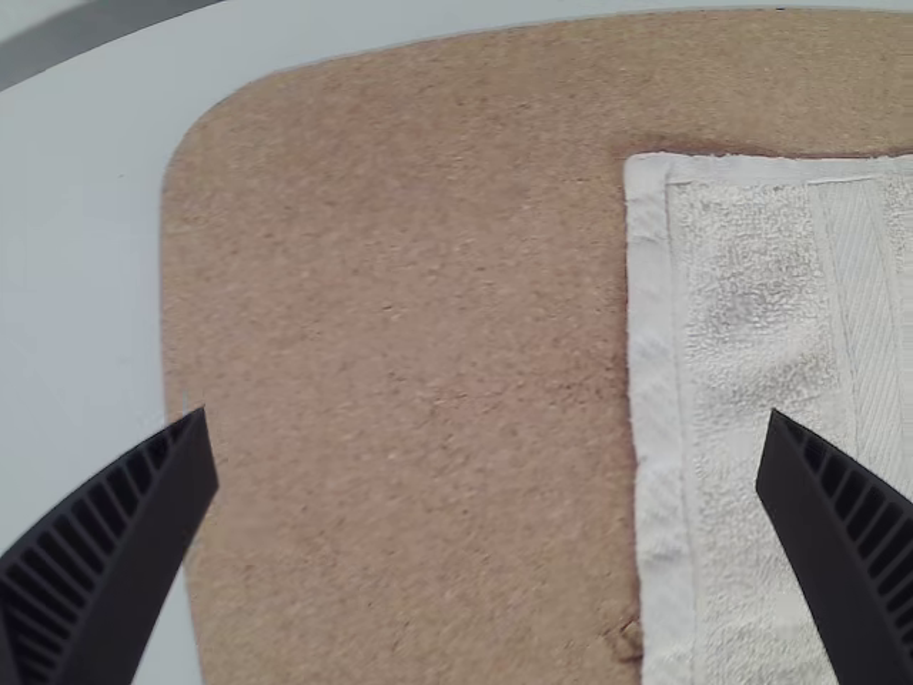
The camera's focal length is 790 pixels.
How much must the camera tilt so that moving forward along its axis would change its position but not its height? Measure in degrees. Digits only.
74
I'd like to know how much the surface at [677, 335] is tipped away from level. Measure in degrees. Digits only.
1
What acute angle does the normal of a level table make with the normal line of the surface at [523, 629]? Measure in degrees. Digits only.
1
